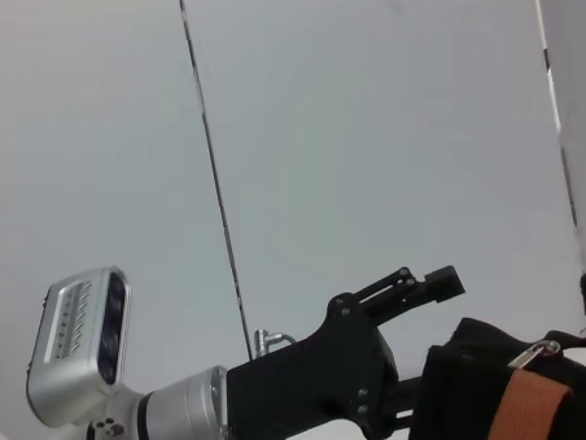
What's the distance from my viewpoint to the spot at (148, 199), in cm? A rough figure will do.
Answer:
82
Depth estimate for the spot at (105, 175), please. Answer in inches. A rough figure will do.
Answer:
32
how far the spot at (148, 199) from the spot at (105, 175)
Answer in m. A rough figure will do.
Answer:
0.05
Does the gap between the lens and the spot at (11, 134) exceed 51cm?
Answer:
yes
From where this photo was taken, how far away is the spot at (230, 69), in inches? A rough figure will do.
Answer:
33
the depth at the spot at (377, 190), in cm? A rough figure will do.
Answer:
87
